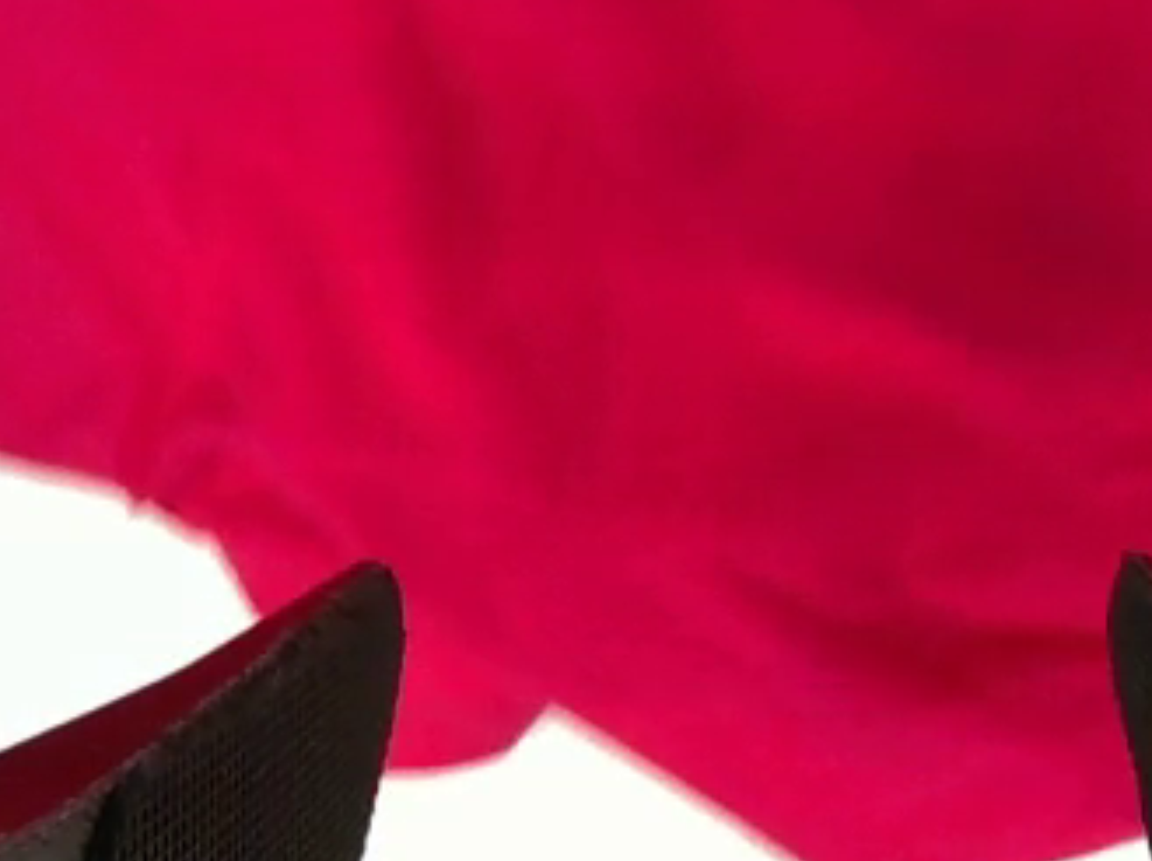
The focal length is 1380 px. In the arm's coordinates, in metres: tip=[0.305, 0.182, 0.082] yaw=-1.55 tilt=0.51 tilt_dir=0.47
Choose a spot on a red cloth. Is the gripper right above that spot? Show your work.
Red cloth: pixel (779, 61)
Spot straight below the gripper: (866, 334)
Offset right in the picture ≈ -0.012 m
Offset up in the picture ≈ 0.041 m
Picture right, in the arm's axes = (cos(yaw), sin(yaw)) = (cos(-1.55), sin(-1.55)) = (0.021, -1.000)
Picture up, in the arm's axes = (-sin(yaw), cos(yaw)) = (1.000, 0.021)
Move = offset right × picture right + offset up × picture up = -0.012 × (0.021, -1.000) + 0.041 × (1.000, 0.021) = (0.041, 0.013) m
New position = tip + move = (0.305, 0.182) + (0.041, 0.013) = (0.346, 0.195) m
Distance to move = √(0.041² + 0.013²) = 0.043 m
Lined up (within 0.02 m)? 0.043 ≥ 0.02, so no
